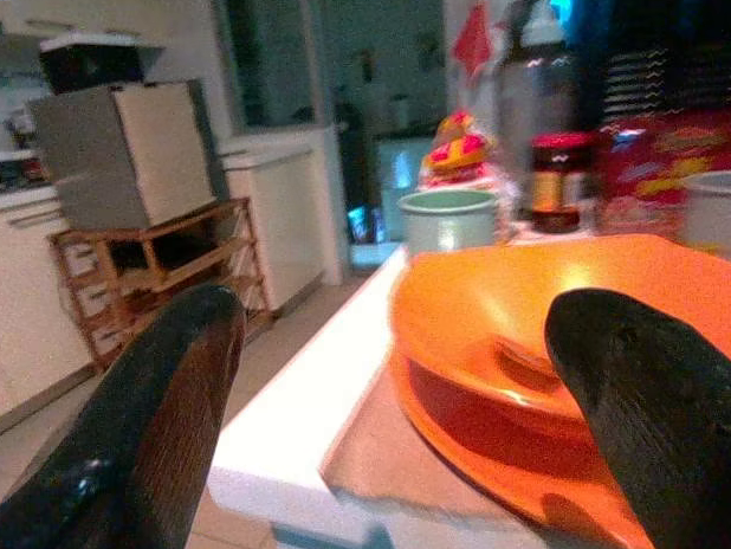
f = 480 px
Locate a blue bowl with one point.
I don't see the blue bowl anywhere in the frame.

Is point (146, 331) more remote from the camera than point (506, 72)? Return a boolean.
false

